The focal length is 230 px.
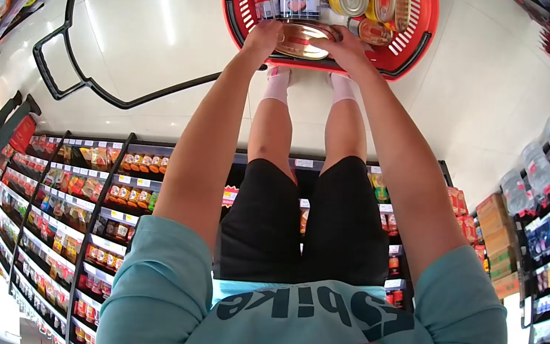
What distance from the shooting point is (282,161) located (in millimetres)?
596

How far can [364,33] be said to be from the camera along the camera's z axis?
0.440m

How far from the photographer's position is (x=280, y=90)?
0.720m

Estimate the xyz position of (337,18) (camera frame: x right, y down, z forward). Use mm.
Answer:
(147, -362, 426)

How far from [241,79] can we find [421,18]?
45.3 cm

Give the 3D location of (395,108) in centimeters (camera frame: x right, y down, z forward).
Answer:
(19.5, -10.1, 31.5)

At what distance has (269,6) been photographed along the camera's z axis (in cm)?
42.3

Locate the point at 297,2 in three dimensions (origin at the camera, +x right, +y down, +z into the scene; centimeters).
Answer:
(4.8, -37.6, 39.5)

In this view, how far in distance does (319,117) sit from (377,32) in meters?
0.560

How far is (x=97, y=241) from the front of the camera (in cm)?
93.5

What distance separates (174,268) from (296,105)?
3.087 feet

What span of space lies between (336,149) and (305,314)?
45.7cm

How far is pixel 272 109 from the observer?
0.661 m

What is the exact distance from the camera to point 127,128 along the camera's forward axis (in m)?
1.259

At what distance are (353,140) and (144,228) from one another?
1.775ft

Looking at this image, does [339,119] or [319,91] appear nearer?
[339,119]

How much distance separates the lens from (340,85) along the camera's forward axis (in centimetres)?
72.6

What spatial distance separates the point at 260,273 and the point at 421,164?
14.05 inches

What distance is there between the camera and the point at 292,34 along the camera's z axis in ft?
1.360
